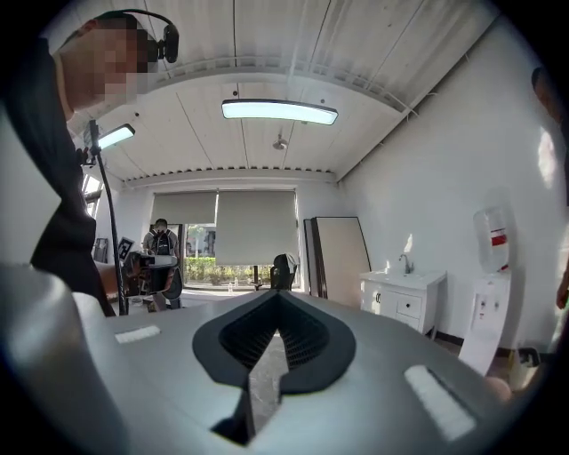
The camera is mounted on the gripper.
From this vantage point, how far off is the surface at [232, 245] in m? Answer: It's roughly 2.53 m from the lens.
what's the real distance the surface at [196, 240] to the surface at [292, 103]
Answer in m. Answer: My estimate is 2.86 m.
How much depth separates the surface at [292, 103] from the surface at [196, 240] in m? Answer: Close to 1.49 m.
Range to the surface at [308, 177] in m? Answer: Depth: 2.81 m.
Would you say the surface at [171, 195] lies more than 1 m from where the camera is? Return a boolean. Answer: True
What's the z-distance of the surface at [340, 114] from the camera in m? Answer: Maybe 1.40 m.
